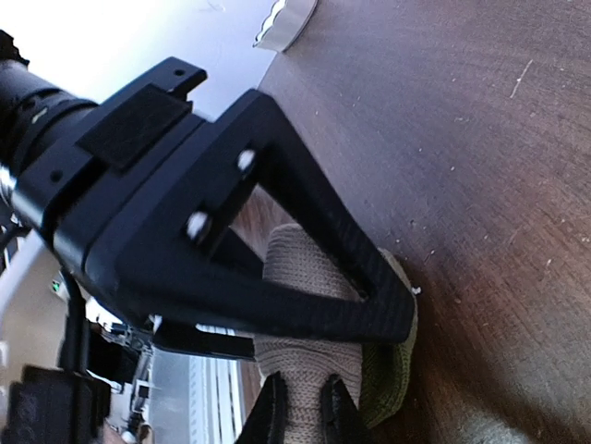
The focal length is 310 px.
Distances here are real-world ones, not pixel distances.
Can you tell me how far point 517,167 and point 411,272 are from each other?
2.03 inches

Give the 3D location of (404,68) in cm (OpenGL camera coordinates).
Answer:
(5.4, 7.8, -14.3)

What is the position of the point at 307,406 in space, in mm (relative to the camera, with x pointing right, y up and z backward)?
(2, -49, -72)

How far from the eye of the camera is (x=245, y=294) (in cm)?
6.3

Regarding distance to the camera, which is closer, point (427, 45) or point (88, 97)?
point (427, 45)

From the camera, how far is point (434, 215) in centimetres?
10.4

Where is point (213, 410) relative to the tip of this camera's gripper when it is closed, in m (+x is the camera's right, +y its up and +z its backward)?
(-0.074, -0.106, -0.132)

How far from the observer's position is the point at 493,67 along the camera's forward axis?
0.305 feet

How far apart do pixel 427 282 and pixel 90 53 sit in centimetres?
68.1

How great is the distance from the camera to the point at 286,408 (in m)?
0.071

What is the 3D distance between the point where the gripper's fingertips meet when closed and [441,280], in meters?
0.057

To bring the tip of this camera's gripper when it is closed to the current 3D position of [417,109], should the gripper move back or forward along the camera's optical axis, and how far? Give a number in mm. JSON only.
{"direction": "forward", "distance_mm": 35}

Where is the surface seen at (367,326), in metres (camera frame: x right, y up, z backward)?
(0.017, -0.028, -0.077)

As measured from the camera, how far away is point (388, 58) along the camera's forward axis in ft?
0.522

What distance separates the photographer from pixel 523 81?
80mm

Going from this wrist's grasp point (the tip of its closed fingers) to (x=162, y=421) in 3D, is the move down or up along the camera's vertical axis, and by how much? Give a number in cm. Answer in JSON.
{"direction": "down", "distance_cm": 26.2}

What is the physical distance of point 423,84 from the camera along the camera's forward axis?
0.127 meters

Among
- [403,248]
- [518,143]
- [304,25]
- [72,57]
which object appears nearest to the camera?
[518,143]

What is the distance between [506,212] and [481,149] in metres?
0.025

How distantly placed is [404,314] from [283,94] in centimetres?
29.0

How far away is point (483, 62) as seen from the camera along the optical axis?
0.098m

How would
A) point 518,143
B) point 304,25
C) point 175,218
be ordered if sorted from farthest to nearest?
point 304,25
point 518,143
point 175,218

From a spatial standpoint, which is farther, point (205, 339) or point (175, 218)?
point (205, 339)

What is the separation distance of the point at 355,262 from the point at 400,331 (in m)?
0.025

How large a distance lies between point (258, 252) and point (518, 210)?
0.193m

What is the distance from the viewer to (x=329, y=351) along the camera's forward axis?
0.084 m

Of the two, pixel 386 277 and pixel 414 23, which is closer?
pixel 386 277
